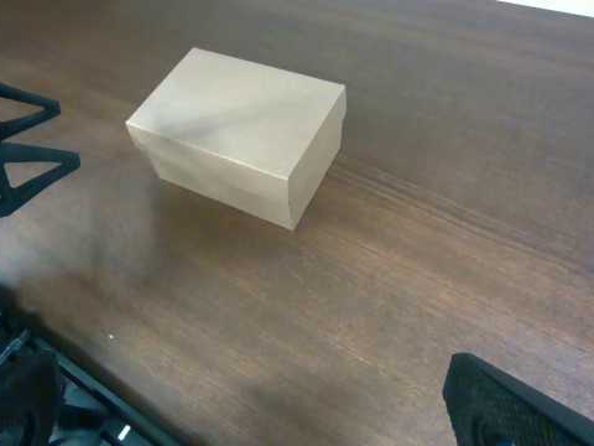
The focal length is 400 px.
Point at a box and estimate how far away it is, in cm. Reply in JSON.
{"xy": [235, 125], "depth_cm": 40.7}
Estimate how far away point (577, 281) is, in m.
0.383
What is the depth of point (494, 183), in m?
0.450
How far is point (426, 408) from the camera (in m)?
0.346
